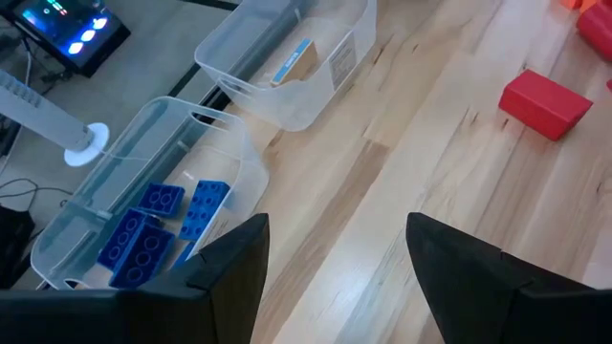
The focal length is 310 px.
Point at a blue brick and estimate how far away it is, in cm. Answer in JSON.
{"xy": [135, 218], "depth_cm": 33.6}
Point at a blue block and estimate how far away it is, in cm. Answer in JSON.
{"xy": [163, 197], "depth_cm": 33.2}
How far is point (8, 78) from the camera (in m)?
1.394
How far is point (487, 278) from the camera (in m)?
0.065
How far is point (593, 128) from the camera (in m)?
0.274
